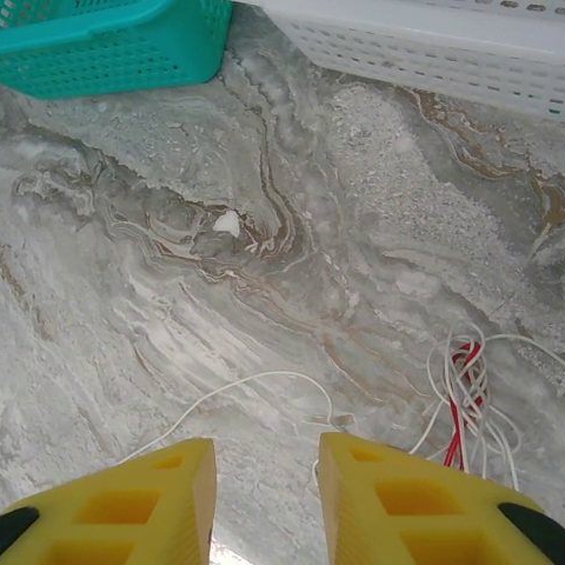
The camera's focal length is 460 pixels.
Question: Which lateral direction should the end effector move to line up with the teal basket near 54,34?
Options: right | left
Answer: left

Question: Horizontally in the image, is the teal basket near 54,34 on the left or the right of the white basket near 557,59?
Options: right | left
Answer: left

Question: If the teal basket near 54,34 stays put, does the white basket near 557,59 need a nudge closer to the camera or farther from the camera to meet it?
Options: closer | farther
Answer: farther

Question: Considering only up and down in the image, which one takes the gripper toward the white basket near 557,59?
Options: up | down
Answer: up

